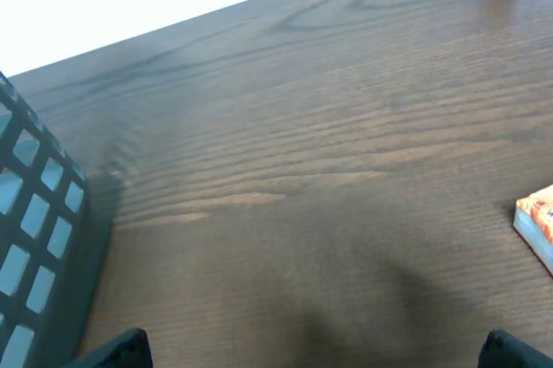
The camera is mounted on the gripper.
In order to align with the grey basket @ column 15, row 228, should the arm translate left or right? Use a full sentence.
To bring the tool in line with the grey basket @ column 15, row 228, nudge it left.
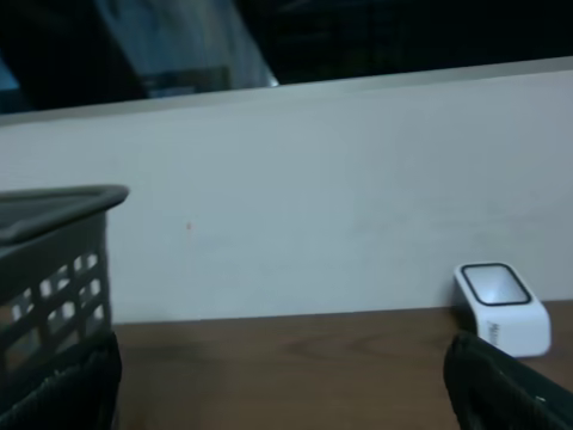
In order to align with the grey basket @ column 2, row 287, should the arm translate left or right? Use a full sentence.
To bring the tool in line with the grey basket @ column 2, row 287, nudge it left.
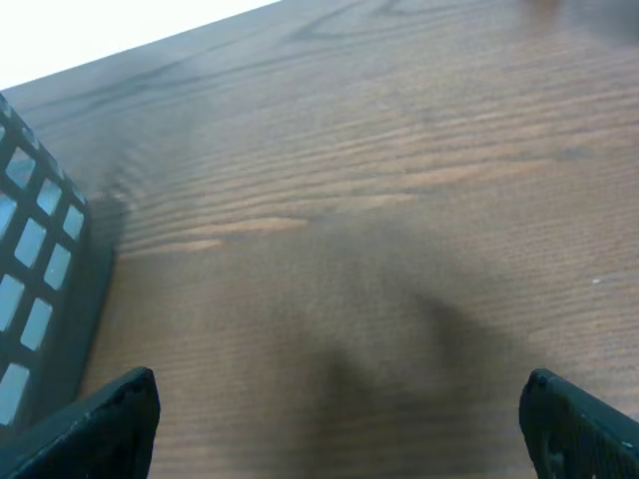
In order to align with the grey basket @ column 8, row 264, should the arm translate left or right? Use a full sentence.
To bring the tool in line with the grey basket @ column 8, row 264, nudge it left.
